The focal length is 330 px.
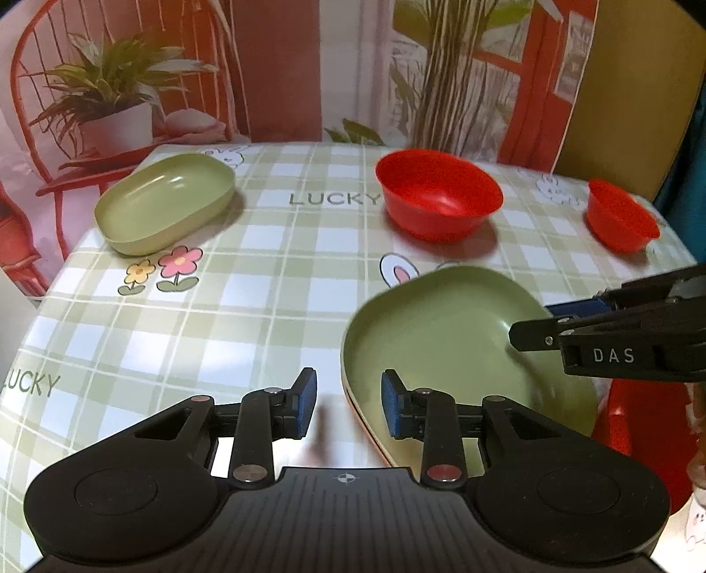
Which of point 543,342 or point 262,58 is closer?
point 543,342

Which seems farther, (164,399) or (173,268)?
(173,268)

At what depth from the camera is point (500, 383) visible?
16.9cm

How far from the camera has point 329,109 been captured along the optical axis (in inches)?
16.45

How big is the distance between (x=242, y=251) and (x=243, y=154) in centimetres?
19.7

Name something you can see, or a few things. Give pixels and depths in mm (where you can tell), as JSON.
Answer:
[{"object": "small red bowl", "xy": [620, 216]}, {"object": "table", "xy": [274, 309], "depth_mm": 228}, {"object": "large red bowl", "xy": [437, 194], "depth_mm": 316}, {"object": "green oval dish", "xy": [166, 203], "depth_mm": 305}, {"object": "green square plate", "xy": [441, 335], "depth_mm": 182}]

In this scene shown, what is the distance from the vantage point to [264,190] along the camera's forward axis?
1.067ft

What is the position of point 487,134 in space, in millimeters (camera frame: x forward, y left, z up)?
(428, -213, 249)

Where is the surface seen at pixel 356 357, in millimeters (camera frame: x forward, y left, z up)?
(162, -4, -30)

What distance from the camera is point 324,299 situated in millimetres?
236

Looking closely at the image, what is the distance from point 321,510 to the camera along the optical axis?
49 millimetres

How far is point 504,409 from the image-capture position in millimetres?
81

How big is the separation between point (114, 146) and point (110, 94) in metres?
0.10

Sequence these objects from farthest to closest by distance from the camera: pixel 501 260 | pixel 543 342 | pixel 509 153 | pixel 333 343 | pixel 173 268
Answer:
pixel 509 153
pixel 501 260
pixel 173 268
pixel 333 343
pixel 543 342

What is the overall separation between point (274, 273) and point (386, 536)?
224 mm

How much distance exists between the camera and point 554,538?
0.04 meters

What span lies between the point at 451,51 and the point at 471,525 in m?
0.48

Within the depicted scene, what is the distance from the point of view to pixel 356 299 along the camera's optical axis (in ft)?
0.78
